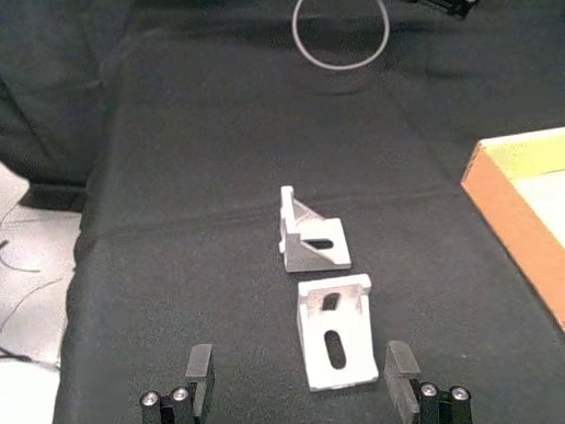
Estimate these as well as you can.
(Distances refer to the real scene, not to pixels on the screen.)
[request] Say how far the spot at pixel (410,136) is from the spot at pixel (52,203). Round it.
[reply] 120 cm
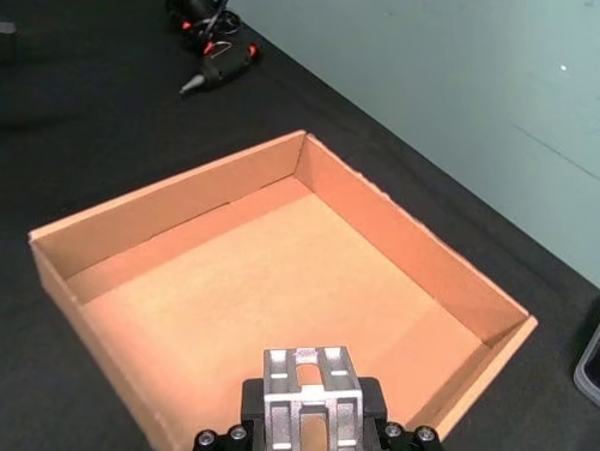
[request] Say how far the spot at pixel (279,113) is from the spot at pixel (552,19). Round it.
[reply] 37 cm
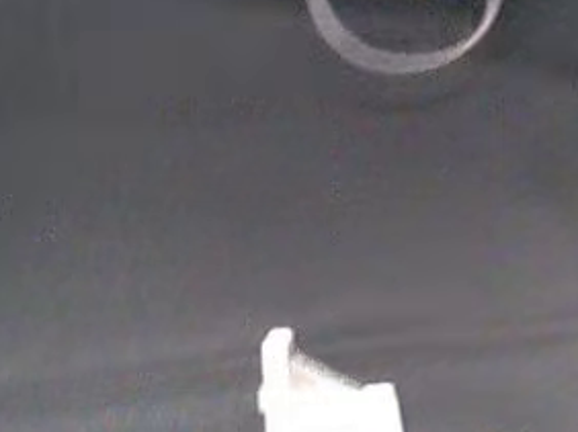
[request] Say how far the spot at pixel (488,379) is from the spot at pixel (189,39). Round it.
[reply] 22 cm
